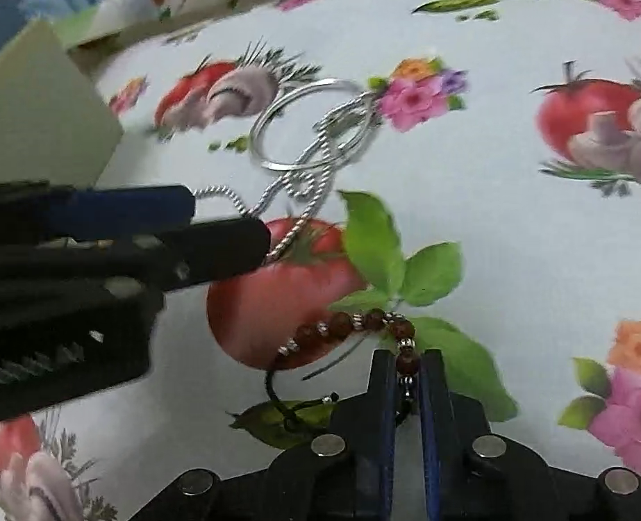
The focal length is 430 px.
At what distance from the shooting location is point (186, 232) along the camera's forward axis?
11.6cm

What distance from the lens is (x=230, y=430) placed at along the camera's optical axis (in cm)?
14.6

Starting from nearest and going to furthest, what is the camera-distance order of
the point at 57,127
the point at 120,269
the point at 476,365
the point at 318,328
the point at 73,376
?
the point at 73,376, the point at 120,269, the point at 476,365, the point at 318,328, the point at 57,127

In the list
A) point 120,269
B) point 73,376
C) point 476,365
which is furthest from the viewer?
point 476,365

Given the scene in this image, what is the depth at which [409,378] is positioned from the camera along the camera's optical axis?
0.393 feet

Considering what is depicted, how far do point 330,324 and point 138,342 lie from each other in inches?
3.50

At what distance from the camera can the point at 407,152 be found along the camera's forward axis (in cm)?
18.6

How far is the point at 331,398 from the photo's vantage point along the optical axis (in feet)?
0.463

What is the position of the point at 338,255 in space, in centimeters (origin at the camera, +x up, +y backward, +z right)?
(0.2, -16.9, 0.7)

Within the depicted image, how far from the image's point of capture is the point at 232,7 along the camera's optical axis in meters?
0.557

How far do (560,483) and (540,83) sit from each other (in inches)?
7.44

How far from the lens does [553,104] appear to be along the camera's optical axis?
0.566 feet

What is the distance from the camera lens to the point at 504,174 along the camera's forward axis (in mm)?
164

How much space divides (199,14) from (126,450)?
0.542 metres

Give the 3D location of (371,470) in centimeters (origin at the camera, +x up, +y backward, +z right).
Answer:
(-4.1, -7.7, 0.9)

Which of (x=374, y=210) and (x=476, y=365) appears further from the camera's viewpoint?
(x=374, y=210)

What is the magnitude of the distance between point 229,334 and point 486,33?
8.25 inches

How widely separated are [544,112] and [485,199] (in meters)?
0.060

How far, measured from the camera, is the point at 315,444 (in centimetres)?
8.3

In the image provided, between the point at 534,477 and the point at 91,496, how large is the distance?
181mm

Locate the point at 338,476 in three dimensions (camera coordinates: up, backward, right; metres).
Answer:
(-0.042, -0.077, 0.002)

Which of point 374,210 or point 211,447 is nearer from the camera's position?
point 211,447

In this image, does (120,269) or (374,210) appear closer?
(120,269)
